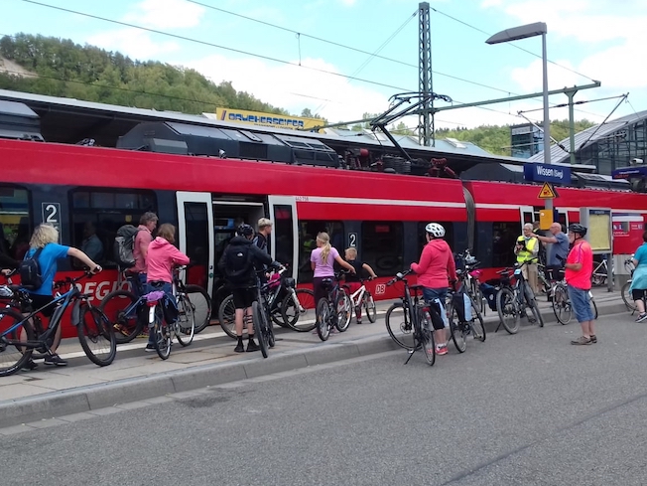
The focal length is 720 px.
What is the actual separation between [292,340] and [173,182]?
3.05m

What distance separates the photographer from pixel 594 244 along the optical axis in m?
18.8

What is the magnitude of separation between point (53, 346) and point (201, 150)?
527cm

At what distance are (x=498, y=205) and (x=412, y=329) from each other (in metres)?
9.93

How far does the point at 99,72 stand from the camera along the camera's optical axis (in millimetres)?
53692

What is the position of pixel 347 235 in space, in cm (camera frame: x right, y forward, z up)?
(49, 1448, 16)

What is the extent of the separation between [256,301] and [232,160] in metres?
3.75

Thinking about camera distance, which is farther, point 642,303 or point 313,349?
point 642,303

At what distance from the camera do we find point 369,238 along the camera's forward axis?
15.0 metres

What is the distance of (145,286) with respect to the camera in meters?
9.49

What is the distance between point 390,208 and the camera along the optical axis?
15510 mm

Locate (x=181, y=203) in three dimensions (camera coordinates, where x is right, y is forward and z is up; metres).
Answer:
(-2.18, 11.22, 0.61)

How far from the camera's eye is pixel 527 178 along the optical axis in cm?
1715

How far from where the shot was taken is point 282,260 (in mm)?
12952

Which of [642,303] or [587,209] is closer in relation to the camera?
[642,303]

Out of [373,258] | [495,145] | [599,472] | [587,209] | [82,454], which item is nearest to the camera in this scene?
[599,472]

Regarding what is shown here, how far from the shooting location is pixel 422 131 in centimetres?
2789

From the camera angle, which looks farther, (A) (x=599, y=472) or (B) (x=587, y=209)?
(B) (x=587, y=209)

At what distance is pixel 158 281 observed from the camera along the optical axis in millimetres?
9173

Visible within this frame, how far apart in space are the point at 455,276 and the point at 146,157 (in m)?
4.88

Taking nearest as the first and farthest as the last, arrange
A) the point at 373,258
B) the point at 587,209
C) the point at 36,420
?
the point at 36,420
the point at 373,258
the point at 587,209

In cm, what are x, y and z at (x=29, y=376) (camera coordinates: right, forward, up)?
(-316, 792, -143)

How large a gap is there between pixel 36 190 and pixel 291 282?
143 inches
